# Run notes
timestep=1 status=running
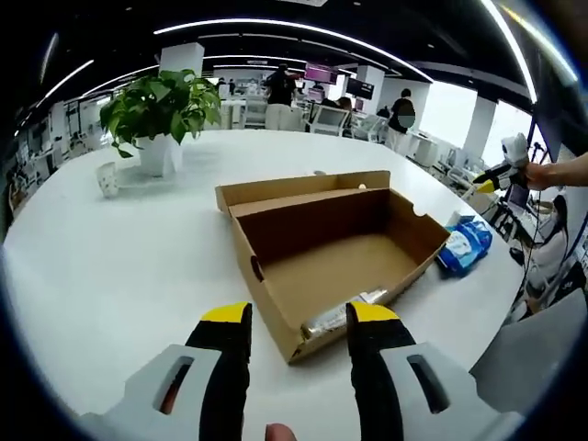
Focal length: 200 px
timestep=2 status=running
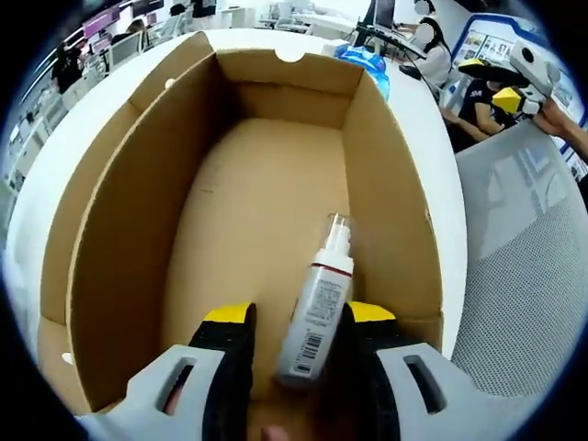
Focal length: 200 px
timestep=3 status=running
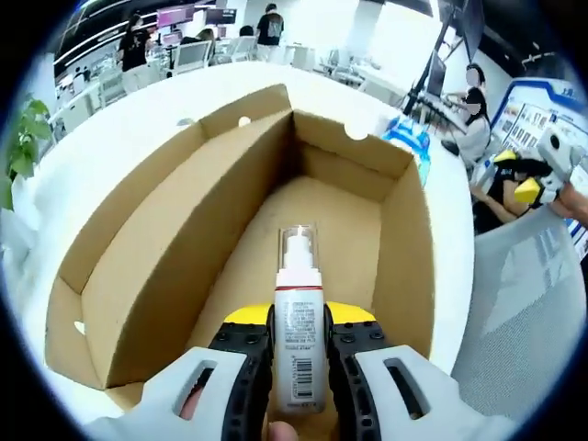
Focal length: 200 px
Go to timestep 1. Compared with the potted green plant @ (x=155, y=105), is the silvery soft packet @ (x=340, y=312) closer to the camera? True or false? True
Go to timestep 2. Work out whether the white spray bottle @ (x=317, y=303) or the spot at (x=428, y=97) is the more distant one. The spot at (x=428, y=97)
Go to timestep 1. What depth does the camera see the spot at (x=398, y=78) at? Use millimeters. 4575mm
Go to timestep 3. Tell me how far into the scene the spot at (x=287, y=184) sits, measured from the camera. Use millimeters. 251mm
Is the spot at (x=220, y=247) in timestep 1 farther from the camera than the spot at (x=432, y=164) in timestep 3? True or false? False
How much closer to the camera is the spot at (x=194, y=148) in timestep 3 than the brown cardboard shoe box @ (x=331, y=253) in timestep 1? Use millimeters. 62mm
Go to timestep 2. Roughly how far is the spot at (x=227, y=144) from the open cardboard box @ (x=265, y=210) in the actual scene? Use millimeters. 91mm
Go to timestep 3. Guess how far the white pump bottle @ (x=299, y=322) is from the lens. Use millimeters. 95mm
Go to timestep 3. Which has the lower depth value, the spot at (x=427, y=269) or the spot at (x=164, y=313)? The spot at (x=164, y=313)
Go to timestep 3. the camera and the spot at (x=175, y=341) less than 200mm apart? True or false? True
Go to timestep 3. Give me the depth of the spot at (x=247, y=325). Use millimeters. 80mm
